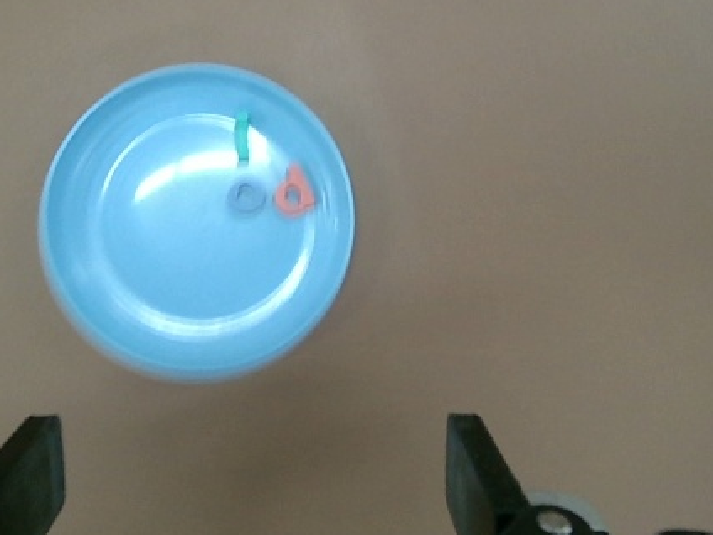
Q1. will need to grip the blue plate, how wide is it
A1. Close to 20.0 centimeters.

